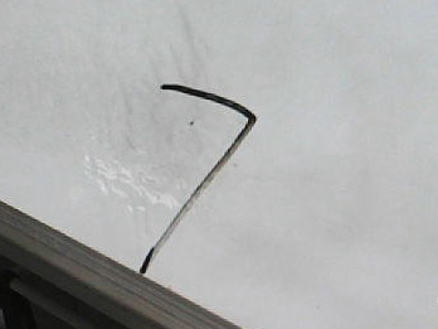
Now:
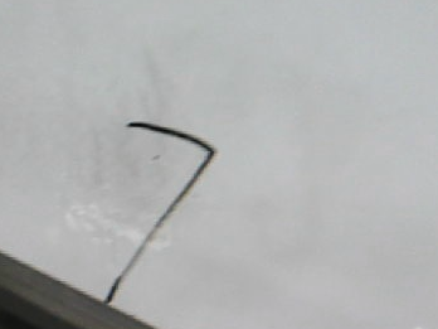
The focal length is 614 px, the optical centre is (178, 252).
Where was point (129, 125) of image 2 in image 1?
[162, 87]
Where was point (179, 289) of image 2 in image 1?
[215, 262]
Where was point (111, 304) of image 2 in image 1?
[145, 275]
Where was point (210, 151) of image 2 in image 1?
[250, 118]
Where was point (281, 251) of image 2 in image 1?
[325, 226]
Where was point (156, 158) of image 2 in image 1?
[192, 123]
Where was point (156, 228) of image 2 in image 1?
[193, 198]
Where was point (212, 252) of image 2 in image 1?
[250, 225]
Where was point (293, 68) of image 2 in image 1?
[344, 27]
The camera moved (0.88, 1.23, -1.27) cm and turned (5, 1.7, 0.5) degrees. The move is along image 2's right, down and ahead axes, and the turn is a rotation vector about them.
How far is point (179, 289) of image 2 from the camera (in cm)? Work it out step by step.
Same point in image 1: (215, 262)
Lens distortion: small
Corrected for the turn = (215, 262) rotated by (-5, -1.7, -0.5) degrees = (197, 316)
Shift in y = 316 - 289 = 27 px
Pixels from centre = 316 - 252 = 64 px
Depth = (focal length * move down - pixels from centre * move ahead) / shift = (614 * 1.23 - 64 * (-1.27)) / 27 = (755.22 - (-81.28)) / 27 = 836.5 / 27 = 31.0 cm
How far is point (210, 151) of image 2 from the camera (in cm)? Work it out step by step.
Same point in image 1: (250, 118)
Lens distortion: small
Corrected for the turn = (250, 118) rotated by (-5, -1.7, -0.5) degrees = (230, 173)
Shift in y = 173 - 151 = 22 px
Pixels from centre = 173 - 252 = -79 px
Depth = (focal length * move down - pixels from centre * move ahead) / shift = (614 * 1.23 - (-79) * (-1.27)) / 22 = (755.22 - 100.33) / 22 = 654.89 / 22 = 29.8 cm
